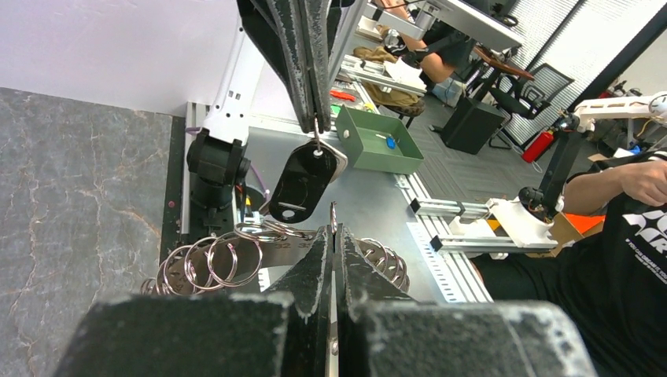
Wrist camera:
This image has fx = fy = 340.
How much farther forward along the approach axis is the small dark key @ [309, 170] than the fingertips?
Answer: Something like 2.3 cm.
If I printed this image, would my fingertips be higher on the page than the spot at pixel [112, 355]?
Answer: Yes.
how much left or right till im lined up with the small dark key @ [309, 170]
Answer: Probably 1.1 cm left.
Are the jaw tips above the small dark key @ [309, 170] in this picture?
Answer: No.
